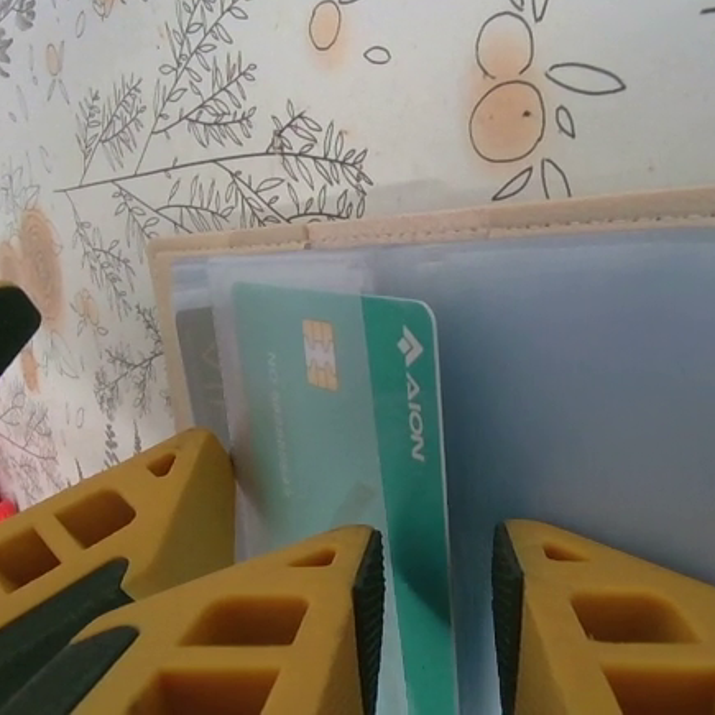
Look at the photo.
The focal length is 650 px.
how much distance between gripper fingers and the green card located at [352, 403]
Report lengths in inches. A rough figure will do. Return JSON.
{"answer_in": 1}

